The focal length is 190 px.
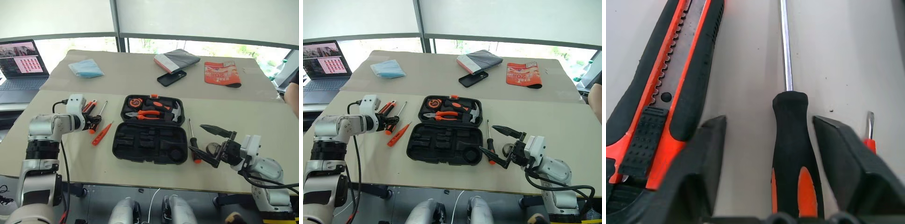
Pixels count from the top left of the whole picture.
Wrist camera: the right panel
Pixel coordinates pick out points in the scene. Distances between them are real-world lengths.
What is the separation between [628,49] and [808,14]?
0.385 ft

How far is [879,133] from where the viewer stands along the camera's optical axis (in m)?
0.111

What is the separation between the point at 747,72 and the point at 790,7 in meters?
0.060

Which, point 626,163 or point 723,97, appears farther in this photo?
point 723,97

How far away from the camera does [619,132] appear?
80 millimetres

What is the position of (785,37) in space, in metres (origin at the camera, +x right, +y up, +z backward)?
(0.020, 0.051, -0.122)

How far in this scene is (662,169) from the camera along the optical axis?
0.077 metres

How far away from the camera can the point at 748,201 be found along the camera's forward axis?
9.4 centimetres

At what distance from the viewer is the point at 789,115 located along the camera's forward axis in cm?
9.6

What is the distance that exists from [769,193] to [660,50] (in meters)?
0.095

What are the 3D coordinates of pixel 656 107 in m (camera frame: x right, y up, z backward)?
(-0.046, 0.003, -0.085)

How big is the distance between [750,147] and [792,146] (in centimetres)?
2.5

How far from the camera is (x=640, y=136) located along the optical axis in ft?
0.261

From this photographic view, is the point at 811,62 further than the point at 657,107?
Yes

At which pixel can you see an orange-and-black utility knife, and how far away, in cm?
[667, 93], 9.5 cm

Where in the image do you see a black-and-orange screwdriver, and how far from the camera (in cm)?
(790,140), 8.9 cm

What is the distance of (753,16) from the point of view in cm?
12.3

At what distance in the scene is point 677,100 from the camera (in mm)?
87

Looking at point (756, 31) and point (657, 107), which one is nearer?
point (657, 107)
